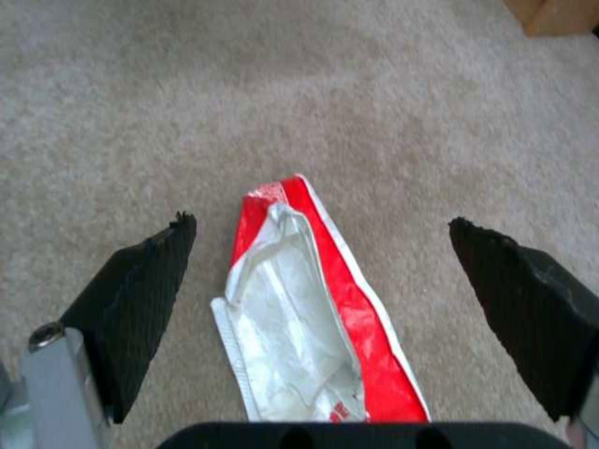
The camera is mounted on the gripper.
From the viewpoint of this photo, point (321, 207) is 24 cm away.
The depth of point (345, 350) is 15 cm.
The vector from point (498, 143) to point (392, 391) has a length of 32 cm.
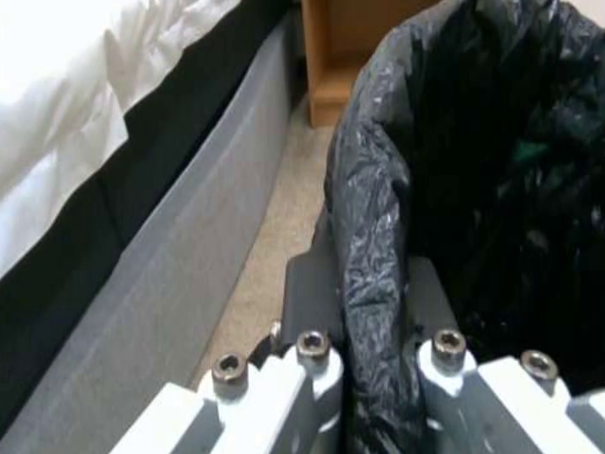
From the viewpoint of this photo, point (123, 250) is 52 cm away.
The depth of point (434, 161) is 17 cm.
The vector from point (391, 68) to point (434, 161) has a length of 5 cm.
